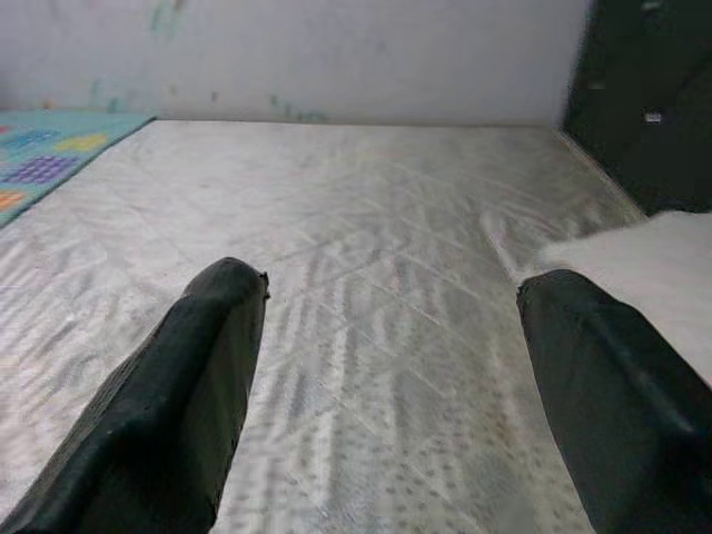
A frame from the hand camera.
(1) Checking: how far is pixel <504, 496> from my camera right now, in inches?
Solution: 17.8 in
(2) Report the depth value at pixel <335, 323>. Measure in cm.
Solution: 64.9 cm
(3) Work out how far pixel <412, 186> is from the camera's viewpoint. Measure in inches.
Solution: 39.6 in
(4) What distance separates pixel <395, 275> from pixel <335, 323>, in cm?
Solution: 14.8 cm
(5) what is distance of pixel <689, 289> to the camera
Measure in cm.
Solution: 47.6 cm
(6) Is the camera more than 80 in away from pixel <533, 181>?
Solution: No
